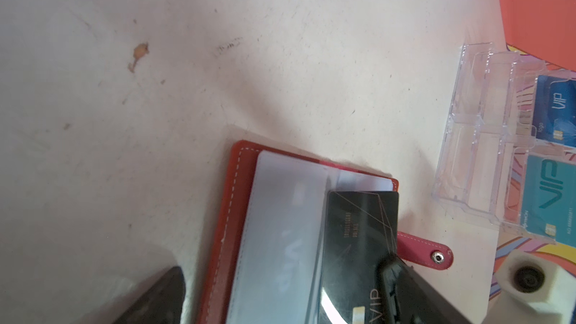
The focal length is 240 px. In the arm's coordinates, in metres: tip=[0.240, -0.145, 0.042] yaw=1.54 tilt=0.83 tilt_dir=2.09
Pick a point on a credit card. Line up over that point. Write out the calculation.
Credit card: pixel (563, 98)
Where the gripper would land: (258, 260)
Gap right in the picture ≈ 0.391 m
Gap up in the picture ≈ 0.087 m
Picture right, in the arm's axes = (cos(yaw), sin(yaw)) = (cos(1.54), sin(1.54)) = (0.031, 1.000)
Picture up, in the arm's axes = (-sin(yaw), cos(yaw)) = (-1.000, 0.031)
Move = gap right * picture right + gap up * picture up = 0.391 * (0.031, 1.000) + 0.087 * (-1.000, 0.031) = (-0.075, 0.394) m
Goal = tip + move = (0.240, -0.145) + (-0.075, 0.394) = (0.165, 0.249) m
Length of the move = sqrt((-0.075)^2 + 0.394^2) = 0.401 m
Already lined up (within 0.02 m)? 0.401 >= 0.02, so no
